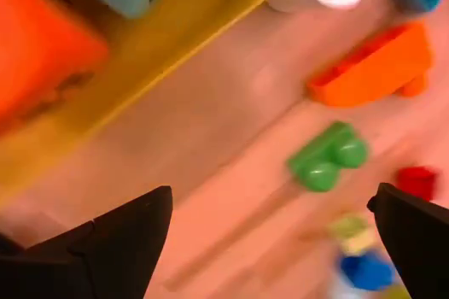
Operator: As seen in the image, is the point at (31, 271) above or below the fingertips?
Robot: In the image, the point at (31, 271) is below the fingertips.
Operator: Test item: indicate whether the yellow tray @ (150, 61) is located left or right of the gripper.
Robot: Left for the yellow tray @ (150, 61).
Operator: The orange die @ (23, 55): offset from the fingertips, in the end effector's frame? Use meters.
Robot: You'd move 0.106 m to the left, 0.053 m up and 0.027 m forward.
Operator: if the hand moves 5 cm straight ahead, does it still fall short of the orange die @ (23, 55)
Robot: no
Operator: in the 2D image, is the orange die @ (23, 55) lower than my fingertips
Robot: No.
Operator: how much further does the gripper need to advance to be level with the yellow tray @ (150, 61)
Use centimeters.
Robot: About 11.5 cm along the axis.
